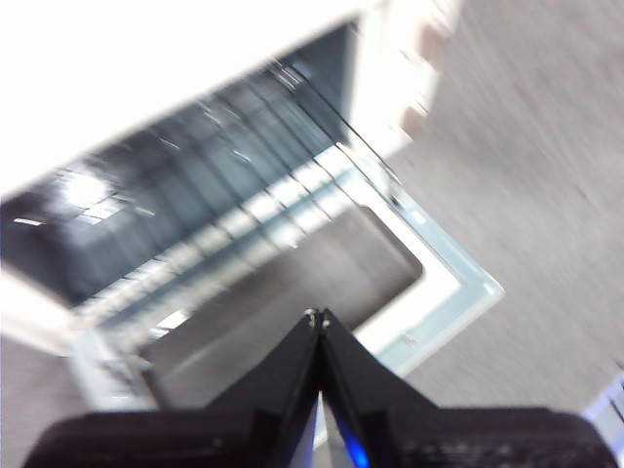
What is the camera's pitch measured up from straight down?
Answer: 26°
